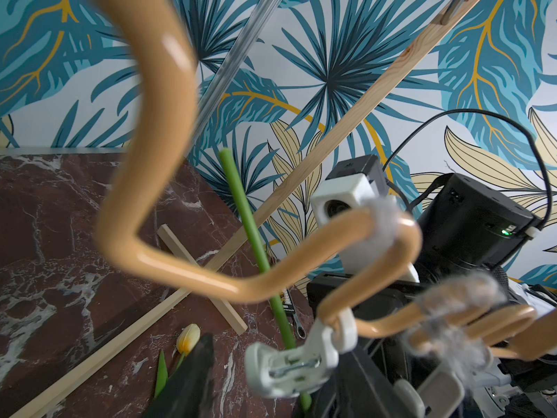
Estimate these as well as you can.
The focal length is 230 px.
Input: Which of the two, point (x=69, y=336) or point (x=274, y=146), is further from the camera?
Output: Point (x=274, y=146)
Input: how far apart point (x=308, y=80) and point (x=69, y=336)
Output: Roughly 0.703 metres
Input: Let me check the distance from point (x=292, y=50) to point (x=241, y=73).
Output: Roughly 0.167 metres
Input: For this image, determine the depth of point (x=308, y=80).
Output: Roughly 0.654 metres
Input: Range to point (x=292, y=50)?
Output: Roughly 0.651 metres
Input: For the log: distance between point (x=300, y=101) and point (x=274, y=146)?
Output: Roughly 0.144 metres
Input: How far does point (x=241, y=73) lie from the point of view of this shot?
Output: Roughly 0.713 metres
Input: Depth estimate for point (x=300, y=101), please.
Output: Roughly 0.672 metres
